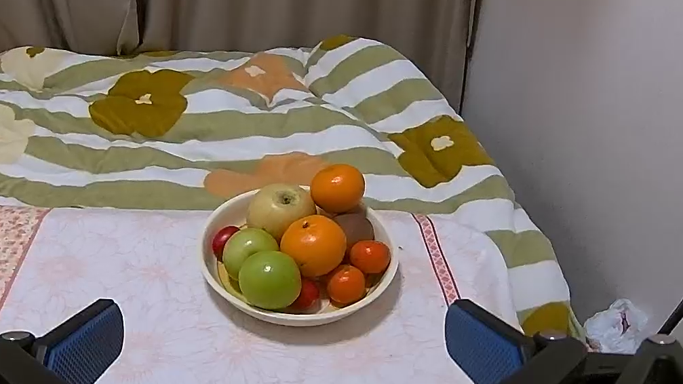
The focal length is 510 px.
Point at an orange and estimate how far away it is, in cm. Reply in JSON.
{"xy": [315, 243], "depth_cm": 45.9}
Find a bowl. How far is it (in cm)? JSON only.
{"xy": [232, 212], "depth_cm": 55.6}
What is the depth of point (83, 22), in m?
1.374
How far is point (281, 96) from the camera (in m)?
1.268
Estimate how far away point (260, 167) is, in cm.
99.9
